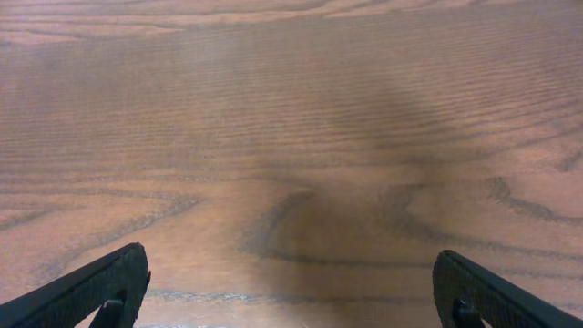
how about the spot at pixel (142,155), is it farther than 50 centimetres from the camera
no
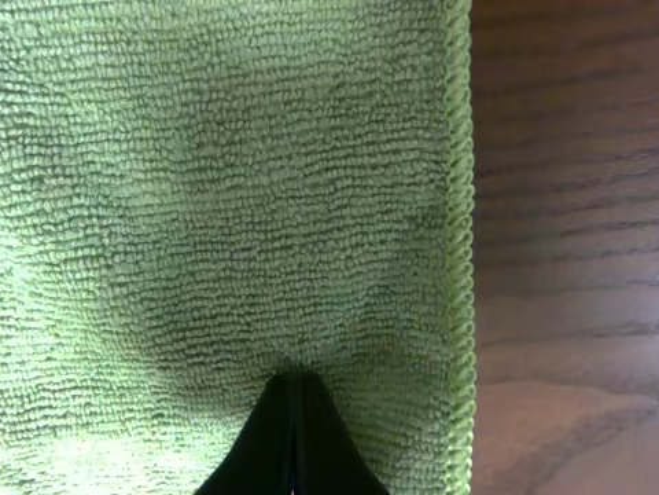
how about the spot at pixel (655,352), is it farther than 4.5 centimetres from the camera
yes
